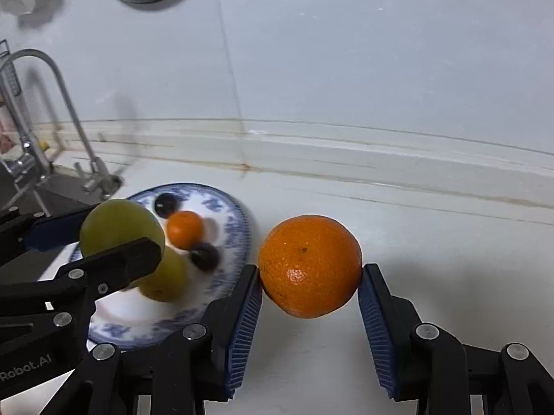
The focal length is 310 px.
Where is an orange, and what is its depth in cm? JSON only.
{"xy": [310, 266], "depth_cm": 10.3}
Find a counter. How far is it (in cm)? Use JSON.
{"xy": [509, 296], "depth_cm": 21.9}
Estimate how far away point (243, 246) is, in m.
0.281
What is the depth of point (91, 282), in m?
0.103
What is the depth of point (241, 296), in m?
0.096
